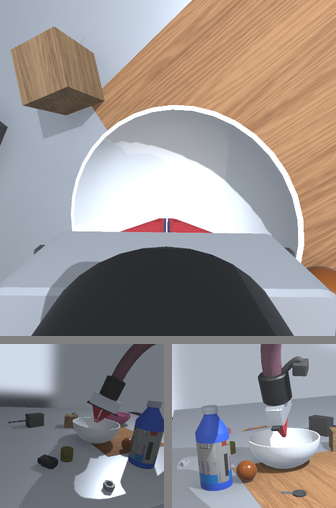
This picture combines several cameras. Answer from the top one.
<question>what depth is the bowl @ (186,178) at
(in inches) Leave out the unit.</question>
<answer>8.3</answer>
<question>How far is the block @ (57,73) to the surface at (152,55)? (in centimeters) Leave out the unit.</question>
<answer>9.0</answer>
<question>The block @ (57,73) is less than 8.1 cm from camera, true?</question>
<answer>No.</answer>
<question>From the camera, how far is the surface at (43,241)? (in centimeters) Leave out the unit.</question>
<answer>28.1</answer>
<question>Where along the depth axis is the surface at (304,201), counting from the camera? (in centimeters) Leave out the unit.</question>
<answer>18.4</answer>
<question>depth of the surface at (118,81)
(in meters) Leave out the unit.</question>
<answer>0.234</answer>
